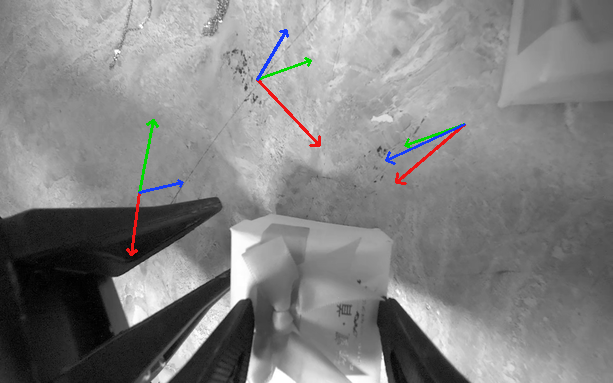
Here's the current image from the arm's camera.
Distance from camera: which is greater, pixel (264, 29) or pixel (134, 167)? Pixel (134, 167)
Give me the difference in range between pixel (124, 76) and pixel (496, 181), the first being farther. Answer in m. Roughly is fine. 0.08 m
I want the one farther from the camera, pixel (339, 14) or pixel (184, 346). Pixel (184, 346)
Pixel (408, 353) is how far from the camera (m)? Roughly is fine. 0.07 m
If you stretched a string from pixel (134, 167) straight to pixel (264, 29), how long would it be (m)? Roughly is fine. 0.16 m
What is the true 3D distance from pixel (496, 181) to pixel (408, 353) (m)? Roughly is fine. 0.09 m
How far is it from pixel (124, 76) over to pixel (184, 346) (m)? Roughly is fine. 0.22 m
